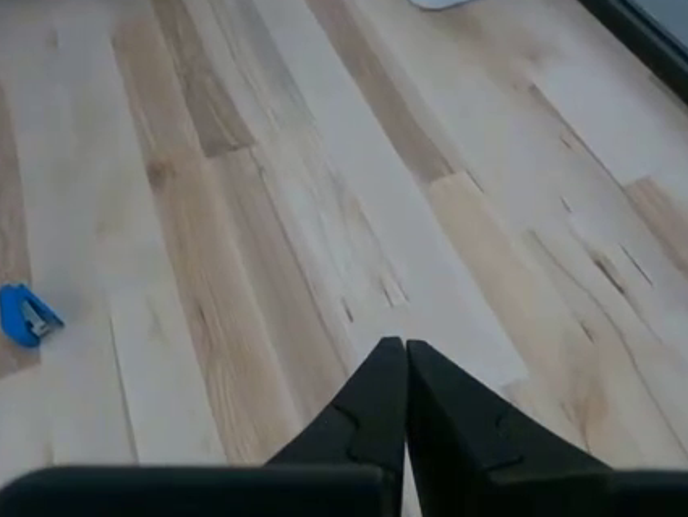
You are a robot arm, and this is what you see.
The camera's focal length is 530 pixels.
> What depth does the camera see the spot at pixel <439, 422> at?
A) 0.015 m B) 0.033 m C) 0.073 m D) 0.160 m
C) 0.073 m
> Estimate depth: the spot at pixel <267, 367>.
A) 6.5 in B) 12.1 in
B) 12.1 in
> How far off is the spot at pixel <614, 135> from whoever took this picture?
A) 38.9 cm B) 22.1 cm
A) 38.9 cm
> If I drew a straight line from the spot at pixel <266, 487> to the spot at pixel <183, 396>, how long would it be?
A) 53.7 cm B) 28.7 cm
B) 28.7 cm
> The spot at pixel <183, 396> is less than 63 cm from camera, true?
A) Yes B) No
A) Yes
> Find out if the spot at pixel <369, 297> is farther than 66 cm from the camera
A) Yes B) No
B) No
